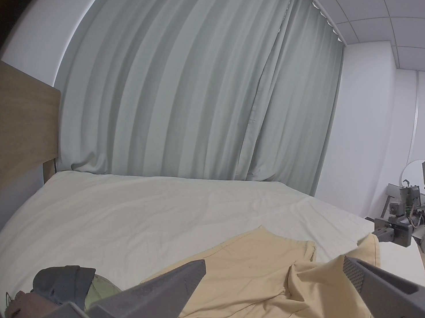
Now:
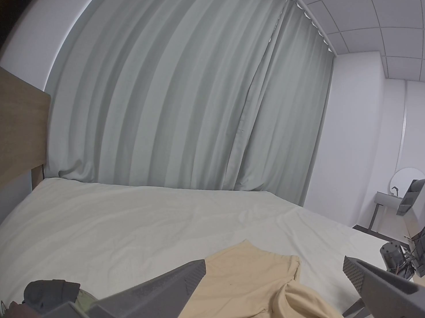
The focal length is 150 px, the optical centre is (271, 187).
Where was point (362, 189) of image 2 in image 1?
[374, 180]
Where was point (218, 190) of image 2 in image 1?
[231, 180]
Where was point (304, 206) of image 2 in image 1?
[315, 196]
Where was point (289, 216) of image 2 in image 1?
[301, 205]
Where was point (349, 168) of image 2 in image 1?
[360, 159]
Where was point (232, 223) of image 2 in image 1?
[247, 210]
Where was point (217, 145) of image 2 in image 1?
[229, 135]
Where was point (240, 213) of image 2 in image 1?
[254, 202]
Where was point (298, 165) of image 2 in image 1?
[309, 156]
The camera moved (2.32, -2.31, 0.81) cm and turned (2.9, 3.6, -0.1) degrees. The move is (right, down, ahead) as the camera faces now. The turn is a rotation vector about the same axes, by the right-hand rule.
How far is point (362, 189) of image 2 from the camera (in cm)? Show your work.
In image 1: (374, 180)
Lens distortion: too large to triangulate
Estimated depth ~ 204.6 cm
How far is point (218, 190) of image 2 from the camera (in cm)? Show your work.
In image 1: (231, 180)
Lens distortion: small
With the camera's turn undone = (231, 180) rotated by (-2.9, -3.6, 0.1) degrees = (221, 187)
Disparity in x = 221 - 218 = 3 px, too small to triangulate
Estimated depth ~ 126.8 cm
